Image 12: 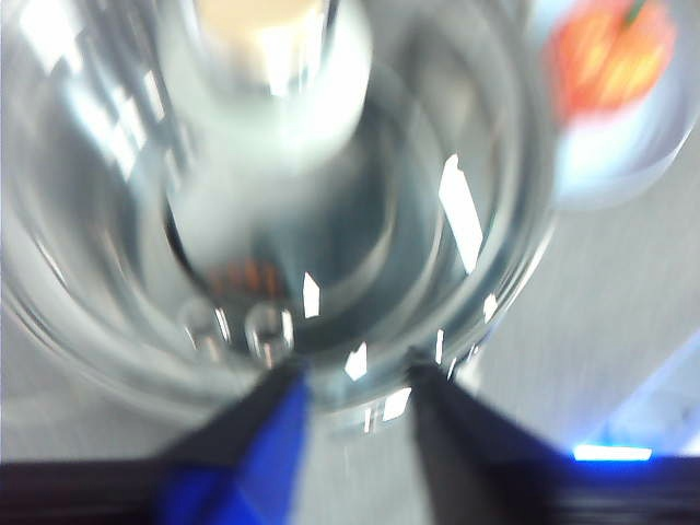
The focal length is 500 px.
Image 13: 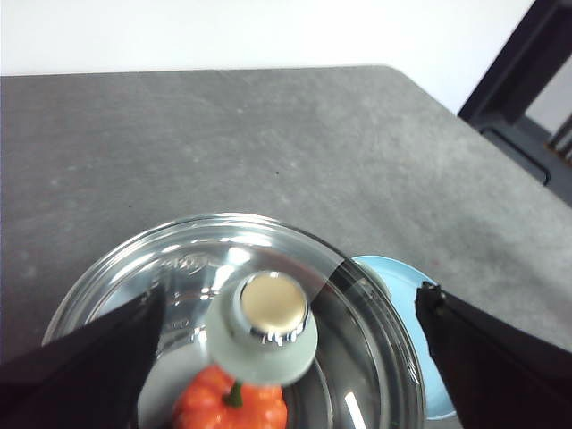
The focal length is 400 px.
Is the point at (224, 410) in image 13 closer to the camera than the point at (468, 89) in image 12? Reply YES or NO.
NO
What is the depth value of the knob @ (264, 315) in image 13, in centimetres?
22.5 cm
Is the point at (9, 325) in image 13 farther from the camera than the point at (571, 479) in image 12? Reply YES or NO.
YES
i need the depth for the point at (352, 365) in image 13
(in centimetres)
32.1 cm
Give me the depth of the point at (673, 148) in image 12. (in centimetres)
37.0 cm
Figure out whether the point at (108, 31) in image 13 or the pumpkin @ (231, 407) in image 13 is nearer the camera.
The pumpkin @ (231, 407) in image 13
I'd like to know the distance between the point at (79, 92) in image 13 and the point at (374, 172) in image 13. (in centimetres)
48.4 cm
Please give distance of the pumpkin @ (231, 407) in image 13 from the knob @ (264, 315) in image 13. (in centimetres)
10.3 cm
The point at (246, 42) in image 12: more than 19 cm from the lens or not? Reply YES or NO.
NO
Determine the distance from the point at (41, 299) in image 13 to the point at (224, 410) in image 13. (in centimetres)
22.3 cm
